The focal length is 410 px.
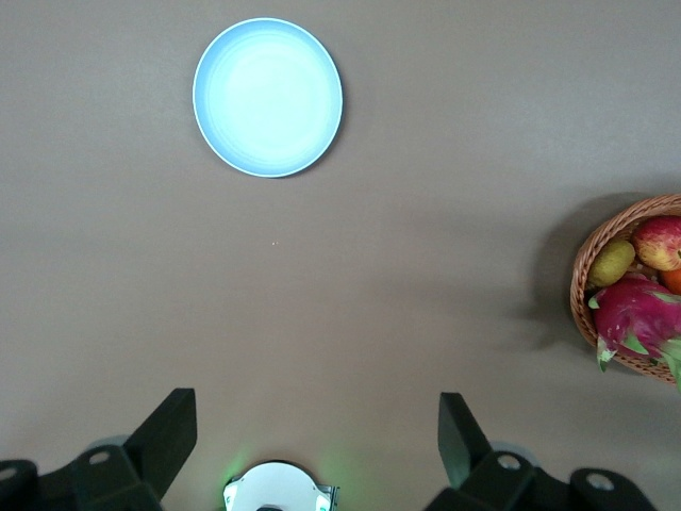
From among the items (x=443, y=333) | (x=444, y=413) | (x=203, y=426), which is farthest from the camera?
(x=203, y=426)

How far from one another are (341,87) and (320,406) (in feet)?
1.612

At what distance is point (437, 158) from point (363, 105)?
12.6cm

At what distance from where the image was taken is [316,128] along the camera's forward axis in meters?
0.561

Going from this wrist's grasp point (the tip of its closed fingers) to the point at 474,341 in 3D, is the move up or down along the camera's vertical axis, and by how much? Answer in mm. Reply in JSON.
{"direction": "down", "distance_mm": 66}

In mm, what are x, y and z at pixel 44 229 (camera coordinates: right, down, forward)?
(-447, -46, 610)

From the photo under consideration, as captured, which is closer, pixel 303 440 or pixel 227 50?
pixel 227 50

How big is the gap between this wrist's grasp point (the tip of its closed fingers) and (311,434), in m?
0.586

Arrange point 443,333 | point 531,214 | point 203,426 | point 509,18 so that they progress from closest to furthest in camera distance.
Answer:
point 509,18 < point 531,214 < point 443,333 < point 203,426

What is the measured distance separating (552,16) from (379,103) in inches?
9.73

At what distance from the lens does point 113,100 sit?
0.562m

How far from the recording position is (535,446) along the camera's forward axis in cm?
70.1

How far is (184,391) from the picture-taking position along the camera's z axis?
14.6 cm

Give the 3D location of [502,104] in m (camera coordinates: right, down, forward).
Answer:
(0.217, -0.212, 0.558)

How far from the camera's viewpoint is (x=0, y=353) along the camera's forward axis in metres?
0.665

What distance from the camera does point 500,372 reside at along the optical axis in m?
0.664

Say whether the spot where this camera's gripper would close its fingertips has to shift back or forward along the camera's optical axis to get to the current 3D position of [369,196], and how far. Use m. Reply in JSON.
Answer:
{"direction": "forward", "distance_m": 0.429}

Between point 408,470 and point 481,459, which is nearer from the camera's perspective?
point 481,459

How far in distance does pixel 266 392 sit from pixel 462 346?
0.326 meters

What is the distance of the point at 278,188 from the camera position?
0.592 meters

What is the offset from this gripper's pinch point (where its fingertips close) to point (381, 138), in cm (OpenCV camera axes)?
(6.3, -23.1, 40.8)

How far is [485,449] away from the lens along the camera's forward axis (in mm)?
116

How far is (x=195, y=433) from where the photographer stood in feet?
0.495

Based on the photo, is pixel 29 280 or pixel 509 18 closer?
pixel 509 18

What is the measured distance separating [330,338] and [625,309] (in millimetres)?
409

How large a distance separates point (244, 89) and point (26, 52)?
0.295 metres

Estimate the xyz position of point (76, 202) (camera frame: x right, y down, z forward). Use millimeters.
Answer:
(-392, -84, 599)
